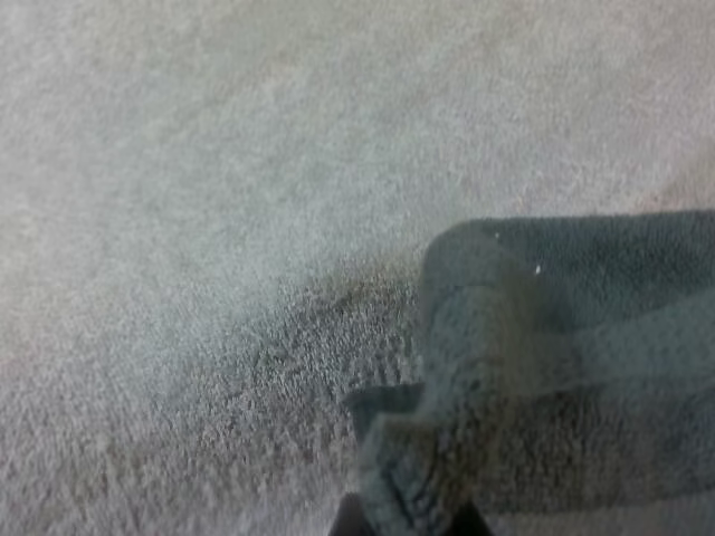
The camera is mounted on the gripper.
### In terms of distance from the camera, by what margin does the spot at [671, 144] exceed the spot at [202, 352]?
7.8 cm

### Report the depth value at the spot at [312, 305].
28.6 cm

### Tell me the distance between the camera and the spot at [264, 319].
28.0 cm

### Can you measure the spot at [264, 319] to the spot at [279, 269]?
2.2 cm

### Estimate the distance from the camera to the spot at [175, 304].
27.4 cm

